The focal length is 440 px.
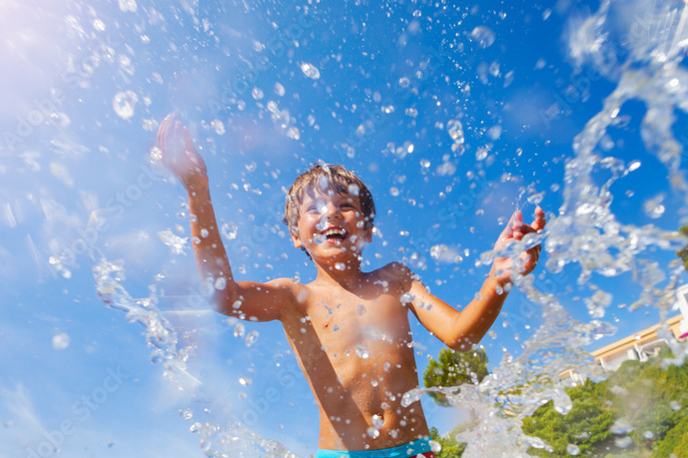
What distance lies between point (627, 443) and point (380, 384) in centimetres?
1478

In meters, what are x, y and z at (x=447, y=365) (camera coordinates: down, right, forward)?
(5.77, 4.30, 17.99)

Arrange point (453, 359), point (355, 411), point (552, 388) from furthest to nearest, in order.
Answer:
point (453, 359)
point (552, 388)
point (355, 411)

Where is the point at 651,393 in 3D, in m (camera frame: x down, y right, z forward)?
(5.00, 9.20, 13.17)

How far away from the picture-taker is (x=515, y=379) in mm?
3027

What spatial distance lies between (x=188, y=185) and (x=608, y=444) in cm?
1654

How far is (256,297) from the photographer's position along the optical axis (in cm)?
277

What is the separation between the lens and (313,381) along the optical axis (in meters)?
2.65

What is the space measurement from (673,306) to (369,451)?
198 cm

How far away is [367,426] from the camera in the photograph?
2394 mm

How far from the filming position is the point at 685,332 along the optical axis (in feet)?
75.9

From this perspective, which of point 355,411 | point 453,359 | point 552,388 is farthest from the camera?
point 453,359

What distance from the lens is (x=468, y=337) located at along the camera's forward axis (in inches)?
95.3

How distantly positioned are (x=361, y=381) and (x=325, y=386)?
0.82 feet

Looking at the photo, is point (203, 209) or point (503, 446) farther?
point (503, 446)

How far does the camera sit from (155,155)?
2.51m

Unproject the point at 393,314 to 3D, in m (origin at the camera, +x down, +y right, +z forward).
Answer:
(0.56, 0.31, 2.76)

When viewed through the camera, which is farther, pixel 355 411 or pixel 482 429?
pixel 482 429

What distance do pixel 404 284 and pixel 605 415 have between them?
1371cm

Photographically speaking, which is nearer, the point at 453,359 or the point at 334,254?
the point at 334,254

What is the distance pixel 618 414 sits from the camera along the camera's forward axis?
542 inches

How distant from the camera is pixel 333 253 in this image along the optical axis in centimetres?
300

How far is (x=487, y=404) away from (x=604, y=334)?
93cm
